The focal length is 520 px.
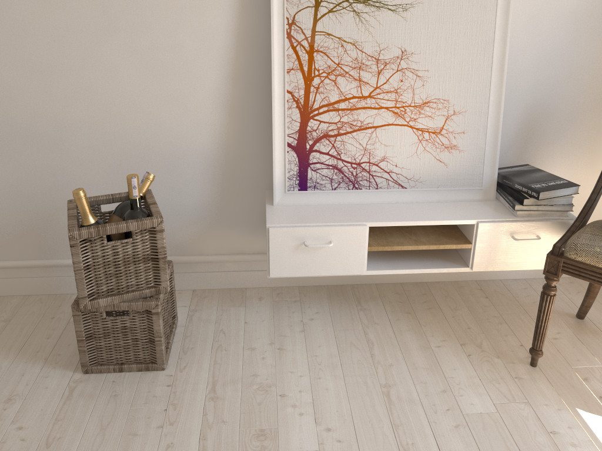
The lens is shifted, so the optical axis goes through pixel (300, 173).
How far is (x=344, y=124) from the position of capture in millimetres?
1896

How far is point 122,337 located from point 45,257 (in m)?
0.65

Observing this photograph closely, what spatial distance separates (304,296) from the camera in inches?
85.2

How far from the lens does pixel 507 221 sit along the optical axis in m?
1.84

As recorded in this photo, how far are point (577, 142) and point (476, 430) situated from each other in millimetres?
1230

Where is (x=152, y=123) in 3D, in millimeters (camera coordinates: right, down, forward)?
(-562, -191, 1965)

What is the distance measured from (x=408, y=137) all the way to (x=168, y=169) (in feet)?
3.05

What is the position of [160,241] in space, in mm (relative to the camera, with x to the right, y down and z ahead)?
(-441, 213, 1631)

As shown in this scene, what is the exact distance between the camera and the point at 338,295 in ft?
7.12

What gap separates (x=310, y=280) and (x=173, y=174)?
0.74m

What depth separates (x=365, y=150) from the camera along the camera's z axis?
1.92 metres

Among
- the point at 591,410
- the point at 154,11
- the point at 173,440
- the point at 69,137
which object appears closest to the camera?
the point at 173,440

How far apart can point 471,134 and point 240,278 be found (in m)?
1.11

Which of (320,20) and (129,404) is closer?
(129,404)

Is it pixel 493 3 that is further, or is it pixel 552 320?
pixel 552 320

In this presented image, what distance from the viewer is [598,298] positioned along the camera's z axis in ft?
7.10

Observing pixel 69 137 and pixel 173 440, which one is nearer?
pixel 173 440

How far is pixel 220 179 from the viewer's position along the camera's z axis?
206cm

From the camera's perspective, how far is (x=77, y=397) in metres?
1.62

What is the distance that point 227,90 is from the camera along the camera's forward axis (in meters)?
1.94

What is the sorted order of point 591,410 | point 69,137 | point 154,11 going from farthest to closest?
point 69,137 → point 154,11 → point 591,410

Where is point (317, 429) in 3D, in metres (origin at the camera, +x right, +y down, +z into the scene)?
(0.05, 0.75, 1.51)

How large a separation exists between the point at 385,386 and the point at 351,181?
0.72 metres
